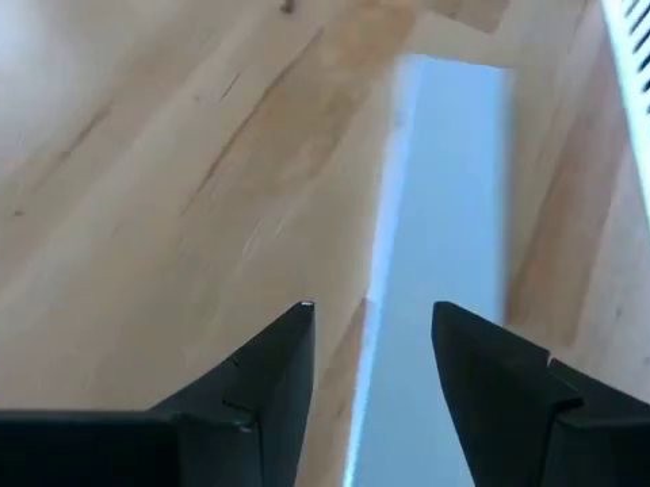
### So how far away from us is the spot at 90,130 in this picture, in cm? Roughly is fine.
Around 22 cm.

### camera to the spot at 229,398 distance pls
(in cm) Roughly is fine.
6 cm from the camera.

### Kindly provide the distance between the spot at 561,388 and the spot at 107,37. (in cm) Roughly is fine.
28 cm or so.

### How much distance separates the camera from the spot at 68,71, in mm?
Close to 237 mm.

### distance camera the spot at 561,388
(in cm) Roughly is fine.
The depth is 6 cm.

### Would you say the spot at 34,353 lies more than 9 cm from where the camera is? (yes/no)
Yes.

